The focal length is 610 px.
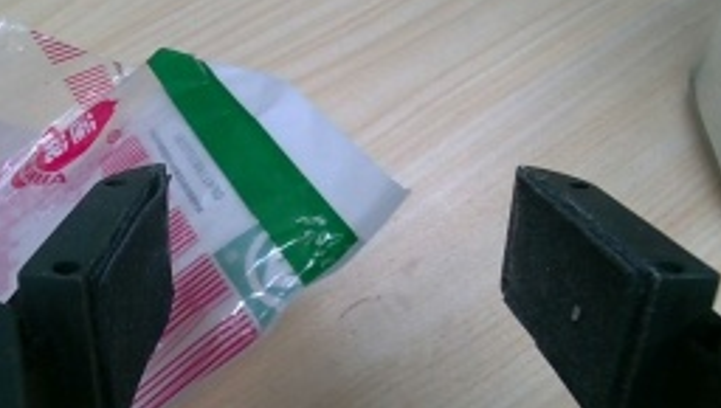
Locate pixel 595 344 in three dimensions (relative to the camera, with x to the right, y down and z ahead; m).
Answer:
(0.031, 0.019, 0.084)

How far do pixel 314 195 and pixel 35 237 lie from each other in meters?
0.06

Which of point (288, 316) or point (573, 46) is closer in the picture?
point (288, 316)

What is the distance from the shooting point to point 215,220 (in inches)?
4.19

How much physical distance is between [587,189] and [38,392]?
0.08 meters

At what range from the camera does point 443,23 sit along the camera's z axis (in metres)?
0.22

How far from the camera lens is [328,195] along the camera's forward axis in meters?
0.11

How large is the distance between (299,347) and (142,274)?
7.3 cm

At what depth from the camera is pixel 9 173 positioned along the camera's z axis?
0.427 ft

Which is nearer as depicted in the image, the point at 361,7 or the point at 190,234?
the point at 190,234

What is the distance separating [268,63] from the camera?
20.9cm

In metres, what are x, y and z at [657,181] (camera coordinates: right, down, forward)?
(0.081, -0.006, 0.177)

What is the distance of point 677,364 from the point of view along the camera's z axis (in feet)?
0.26

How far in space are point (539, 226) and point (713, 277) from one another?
0.03 m

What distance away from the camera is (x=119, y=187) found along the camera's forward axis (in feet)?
0.29

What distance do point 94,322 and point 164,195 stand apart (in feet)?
0.12

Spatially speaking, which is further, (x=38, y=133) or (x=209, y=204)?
(x=38, y=133)

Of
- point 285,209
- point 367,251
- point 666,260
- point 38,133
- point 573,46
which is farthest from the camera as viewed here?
point 573,46

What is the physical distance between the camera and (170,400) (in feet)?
0.32

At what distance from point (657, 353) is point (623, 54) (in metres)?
0.15

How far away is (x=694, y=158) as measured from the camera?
18.1 centimetres

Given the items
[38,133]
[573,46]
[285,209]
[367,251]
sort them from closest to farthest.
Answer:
[285,209] < [38,133] < [367,251] < [573,46]

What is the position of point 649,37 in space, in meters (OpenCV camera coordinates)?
(0.094, -0.055, 0.211)
